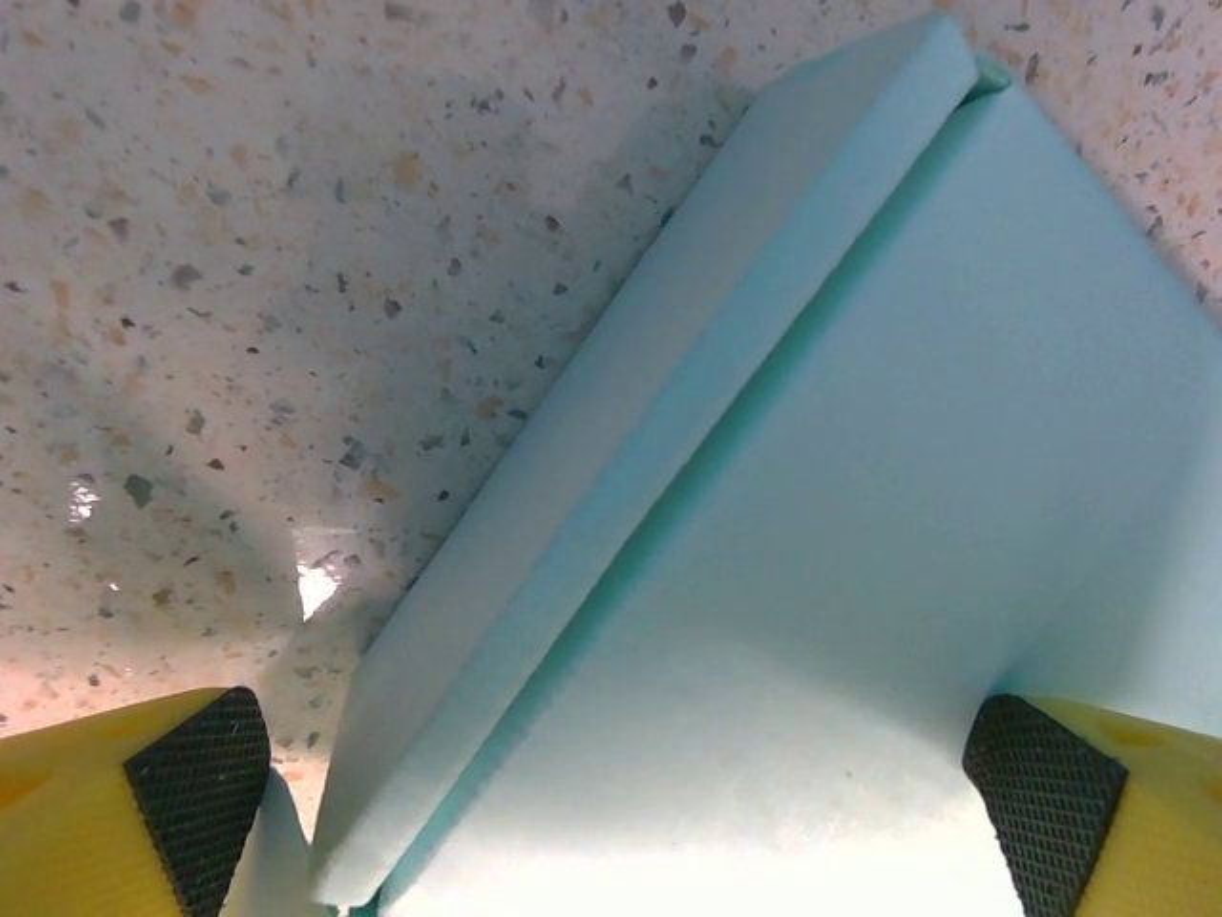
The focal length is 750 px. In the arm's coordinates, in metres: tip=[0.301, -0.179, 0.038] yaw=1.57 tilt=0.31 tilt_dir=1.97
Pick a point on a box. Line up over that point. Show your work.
Box: pixel (821, 535)
Where the gripper would land: (621, 730)
Error right in the image ≈ 0.019 m
Error up in the image ≈ 0.029 m
Image right, in the arm's axes = (cos(yaw), sin(yaw)) = (cos(1.57), sin(1.57)) = (0.001, 1.000)
Image up, in the arm's axes = (-sin(yaw), cos(yaw)) = (-1.000, 0.001)
Move = error right × image right + error up × image up = 0.019 × (0.001, 1.000) + 0.029 × (-1.000, 0.001) = (-0.029, 0.019) m
Target = tip + move = (0.301, -0.179) + (-0.029, 0.019) = (0.272, -0.160) m
Length of the move = √((-0.029)² + 0.019²) = 0.035 m
Lined up before the move (within 0.02 m)? 0.035 ≥ 0.02, so no
